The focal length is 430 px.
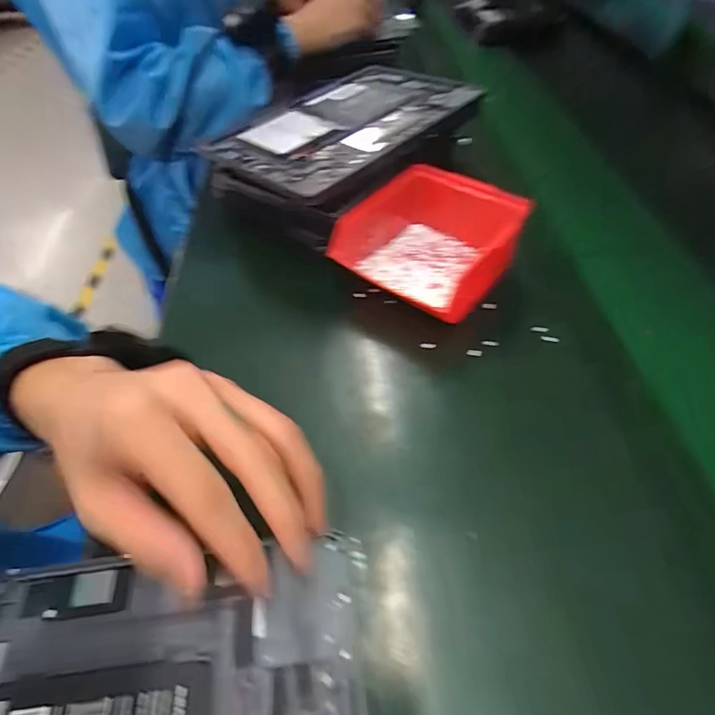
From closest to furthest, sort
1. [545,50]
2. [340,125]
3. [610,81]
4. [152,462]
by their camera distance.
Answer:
[152,462] → [340,125] → [545,50] → [610,81]

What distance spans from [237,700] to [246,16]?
0.653 metres

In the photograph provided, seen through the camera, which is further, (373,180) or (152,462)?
(373,180)

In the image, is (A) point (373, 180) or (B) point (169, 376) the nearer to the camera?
(B) point (169, 376)

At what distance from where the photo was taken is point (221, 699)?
6.89 inches

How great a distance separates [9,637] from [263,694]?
4.77 inches

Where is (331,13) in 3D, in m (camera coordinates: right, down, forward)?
(-0.035, -0.469, 0.583)

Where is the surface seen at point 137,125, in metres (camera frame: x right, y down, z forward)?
(-0.277, -0.293, 0.539)

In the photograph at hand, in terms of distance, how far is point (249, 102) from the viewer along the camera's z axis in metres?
0.502

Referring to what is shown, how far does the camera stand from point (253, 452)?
0.191m

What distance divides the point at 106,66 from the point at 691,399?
2.507ft

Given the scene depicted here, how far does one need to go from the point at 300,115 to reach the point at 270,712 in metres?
0.499

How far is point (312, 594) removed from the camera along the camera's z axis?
0.194m

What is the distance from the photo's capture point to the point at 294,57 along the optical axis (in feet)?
1.888

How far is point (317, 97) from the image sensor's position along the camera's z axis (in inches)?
19.14

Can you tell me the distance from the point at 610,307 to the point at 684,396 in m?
0.131

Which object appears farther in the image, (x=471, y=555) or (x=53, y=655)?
(x=471, y=555)

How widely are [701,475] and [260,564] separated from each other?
1.714ft

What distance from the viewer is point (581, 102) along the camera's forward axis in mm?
995

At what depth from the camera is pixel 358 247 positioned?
399 millimetres

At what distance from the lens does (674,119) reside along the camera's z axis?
110.0 centimetres

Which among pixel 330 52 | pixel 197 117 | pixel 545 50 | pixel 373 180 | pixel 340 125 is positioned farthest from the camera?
pixel 545 50

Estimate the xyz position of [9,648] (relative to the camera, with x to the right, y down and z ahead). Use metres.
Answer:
(-0.155, 0.130, 0.191)
